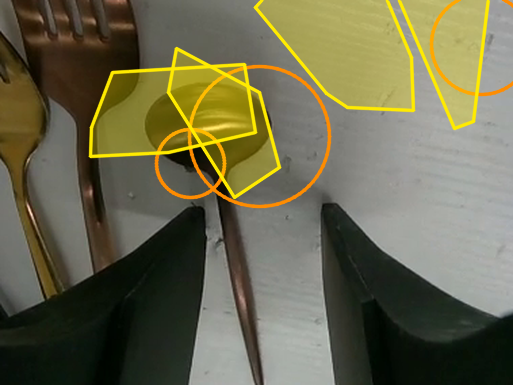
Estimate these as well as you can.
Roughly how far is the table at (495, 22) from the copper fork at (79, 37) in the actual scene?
9.4cm.
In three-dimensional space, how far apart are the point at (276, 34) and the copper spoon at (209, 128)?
2.7cm.
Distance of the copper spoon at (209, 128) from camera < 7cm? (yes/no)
No.
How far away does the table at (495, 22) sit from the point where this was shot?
11.5cm.
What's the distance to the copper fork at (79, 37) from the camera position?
12.0cm.
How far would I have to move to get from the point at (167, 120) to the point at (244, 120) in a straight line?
1.9cm.
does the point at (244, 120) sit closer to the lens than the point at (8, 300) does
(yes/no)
Yes.
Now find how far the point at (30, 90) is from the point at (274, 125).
5.9cm.
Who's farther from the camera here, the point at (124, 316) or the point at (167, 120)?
The point at (167, 120).
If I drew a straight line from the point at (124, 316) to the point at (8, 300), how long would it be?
11.0cm.
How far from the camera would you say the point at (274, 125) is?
13.3cm.
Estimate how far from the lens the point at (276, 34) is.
11.9cm.
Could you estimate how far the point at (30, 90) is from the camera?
12.8cm.
